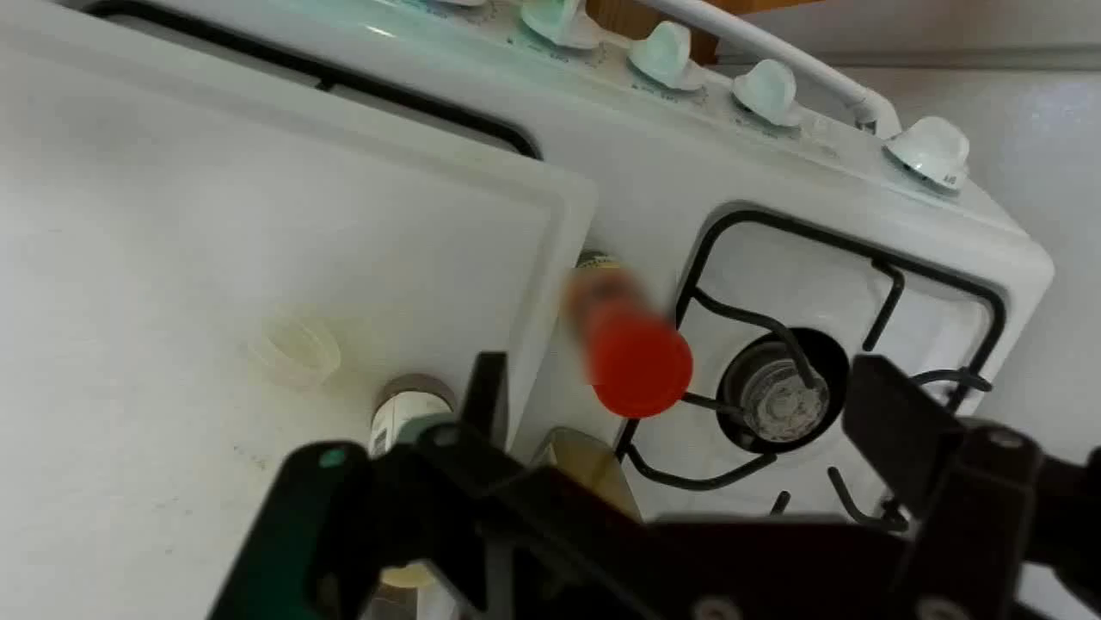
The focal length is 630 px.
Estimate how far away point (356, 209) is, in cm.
29.8
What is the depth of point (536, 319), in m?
0.335
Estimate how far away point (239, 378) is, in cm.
31.7
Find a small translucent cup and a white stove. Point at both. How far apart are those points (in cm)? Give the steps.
Small translucent cup: pixel (297, 351), depth ~ 31.7 cm
White stove: pixel (636, 195), depth ~ 34.3 cm
Gap in the image plane ~ 19.3 cm
Depth gap = 34.3 - 31.7 = 2.6 cm
Straight-line distance = sqrt(gap in the image plane**2 + depth gap**2) = sqrt(19.3**2 + 2.6**2) = 19.5 cm
